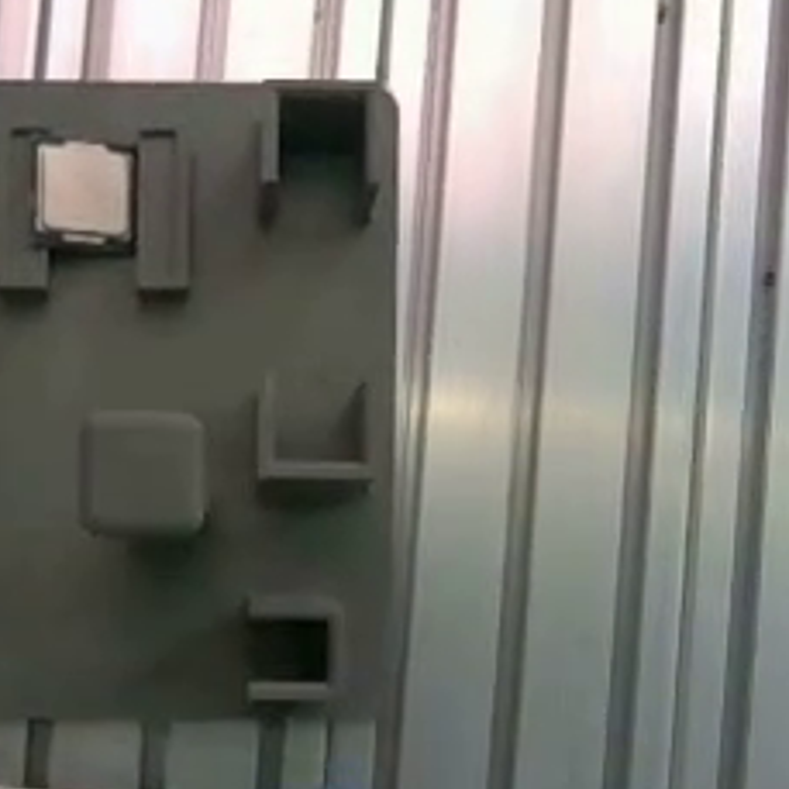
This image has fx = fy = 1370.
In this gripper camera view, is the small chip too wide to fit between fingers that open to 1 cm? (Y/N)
Y
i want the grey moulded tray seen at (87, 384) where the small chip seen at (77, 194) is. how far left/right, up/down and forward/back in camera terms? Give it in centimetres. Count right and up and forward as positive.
-0.3, 6.2, -0.7
